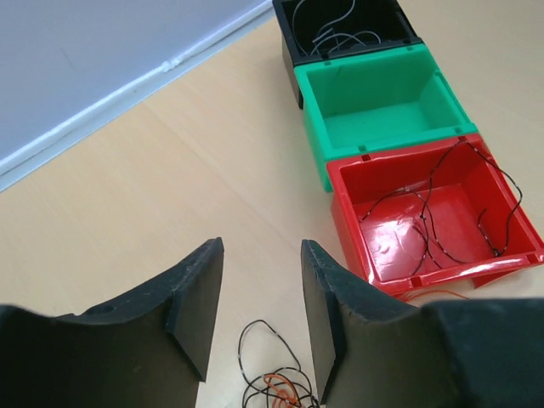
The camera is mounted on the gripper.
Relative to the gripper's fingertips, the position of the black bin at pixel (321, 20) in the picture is higher.
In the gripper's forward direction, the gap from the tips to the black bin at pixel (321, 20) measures 363 mm.
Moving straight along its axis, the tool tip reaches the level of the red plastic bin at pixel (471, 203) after 136 mm.
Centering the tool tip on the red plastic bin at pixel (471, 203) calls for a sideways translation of 210 mm right.
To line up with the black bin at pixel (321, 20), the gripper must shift right.
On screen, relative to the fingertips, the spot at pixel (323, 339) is lower.
